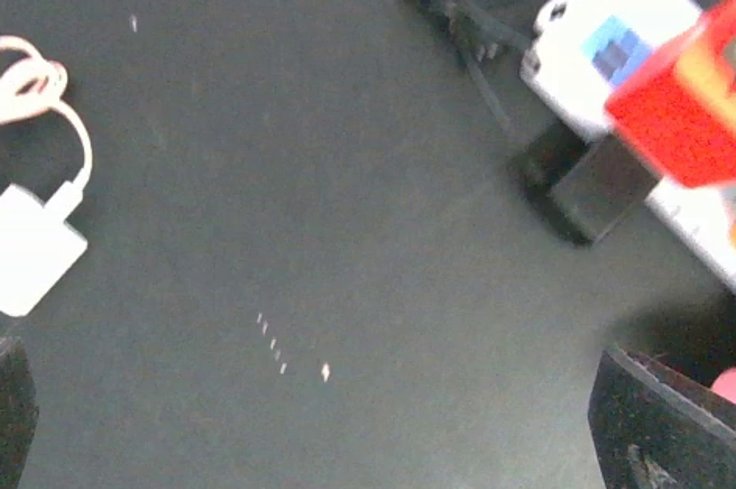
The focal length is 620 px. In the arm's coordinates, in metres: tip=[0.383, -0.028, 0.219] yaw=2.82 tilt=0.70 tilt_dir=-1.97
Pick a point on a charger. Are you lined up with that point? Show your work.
Charger: pixel (17, 249)
Where the gripper would land, going straight down: (289, 347)
Error right in the image ≈ -0.124 m
Error up in the image ≈ 0.042 m
Image right, in the arm's axes = (cos(yaw), sin(yaw)) = (cos(2.82), sin(2.82)) = (-0.949, 0.316)
Image up, in the arm's axes = (-sin(yaw), cos(yaw)) = (-0.316, -0.949)
Move = error right × image right + error up × image up = -0.124 × (-0.949, 0.316) + 0.042 × (-0.316, -0.949) = (0.104, -0.079) m
Target = tip + move = (0.383, -0.028) + (0.104, -0.079) = (0.487, -0.107) m
Distance to move = √(0.104² + (-0.079)²) = 0.131 m
Lined up (within 0.02 m)? 0.131 ≥ 0.02, so no
